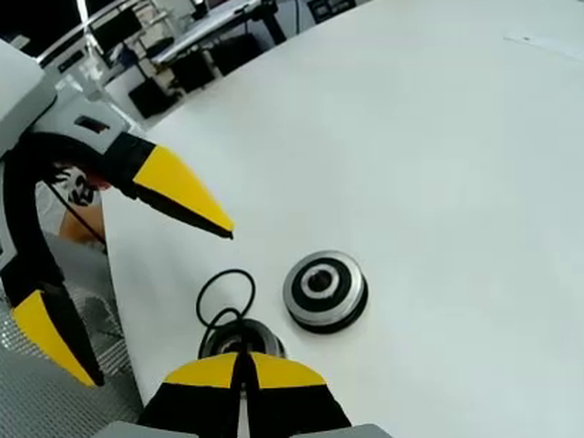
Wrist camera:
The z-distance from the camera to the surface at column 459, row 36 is 0.33m.
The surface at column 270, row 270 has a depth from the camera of 0.19m.
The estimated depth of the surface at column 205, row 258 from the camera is 0.22m.
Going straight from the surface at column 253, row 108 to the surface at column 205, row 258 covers 0.23m.
